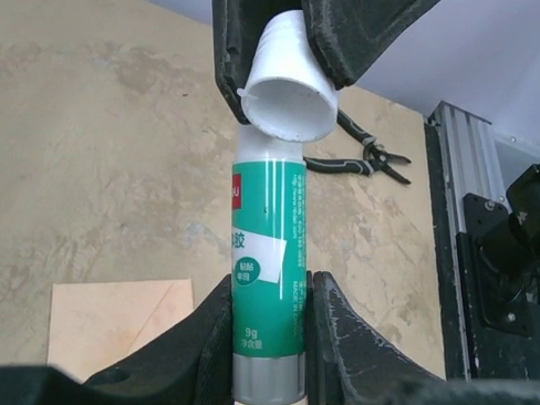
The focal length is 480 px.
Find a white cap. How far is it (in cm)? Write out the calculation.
Location: (288, 93)
Endpoints: (261, 36), (307, 140)
Size in pixels = sqrt((307 - 261)**2 + (140 - 36)**2) = 114 px
Real size ~ 2.4 cm
Depth = focal length * real size / size in pixels = 480 * 2.4 / 114 = 10.1 cm
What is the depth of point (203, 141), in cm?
54.6
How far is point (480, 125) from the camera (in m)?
0.80
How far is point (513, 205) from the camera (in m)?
0.54
